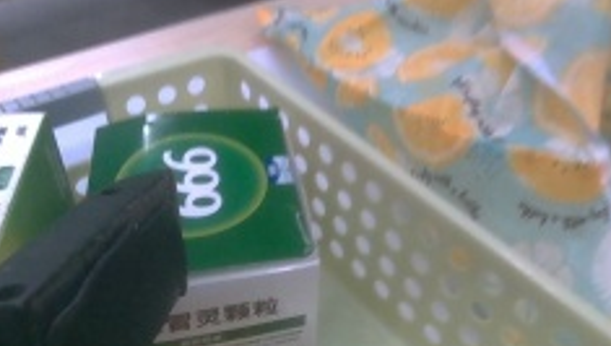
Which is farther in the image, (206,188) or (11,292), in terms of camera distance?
(206,188)

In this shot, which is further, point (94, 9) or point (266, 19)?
point (94, 9)

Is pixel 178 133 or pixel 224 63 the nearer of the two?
pixel 178 133

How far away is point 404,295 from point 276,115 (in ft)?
0.309

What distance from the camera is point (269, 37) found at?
1.556 feet

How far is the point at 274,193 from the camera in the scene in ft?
0.695

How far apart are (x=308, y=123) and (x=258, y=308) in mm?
86

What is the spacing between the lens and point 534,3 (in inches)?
10.77

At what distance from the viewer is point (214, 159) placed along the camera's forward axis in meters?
0.223

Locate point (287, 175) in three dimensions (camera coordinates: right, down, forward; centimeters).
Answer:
(-0.6, 0.1, 22.0)

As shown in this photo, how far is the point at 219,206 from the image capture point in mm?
205

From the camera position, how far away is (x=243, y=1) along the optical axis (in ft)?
6.317

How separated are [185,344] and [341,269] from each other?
0.090 meters

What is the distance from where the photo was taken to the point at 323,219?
0.266m

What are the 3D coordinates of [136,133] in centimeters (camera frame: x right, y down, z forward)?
(-6.6, -1.6, 23.3)

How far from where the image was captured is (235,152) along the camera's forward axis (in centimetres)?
22.7

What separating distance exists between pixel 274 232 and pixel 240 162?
38 millimetres
